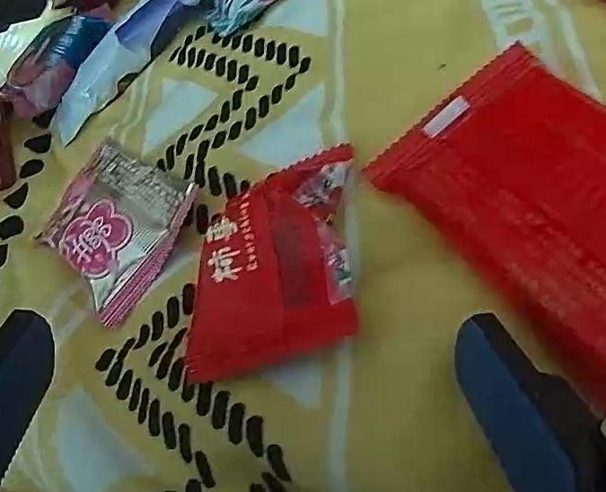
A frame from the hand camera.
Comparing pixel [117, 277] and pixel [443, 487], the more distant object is pixel [117, 277].
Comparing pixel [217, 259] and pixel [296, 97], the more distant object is pixel [296, 97].
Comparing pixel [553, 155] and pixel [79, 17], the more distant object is pixel [79, 17].
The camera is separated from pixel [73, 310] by 184mm.
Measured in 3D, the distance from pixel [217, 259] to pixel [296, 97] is 76mm.
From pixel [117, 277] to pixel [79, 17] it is 165mm.
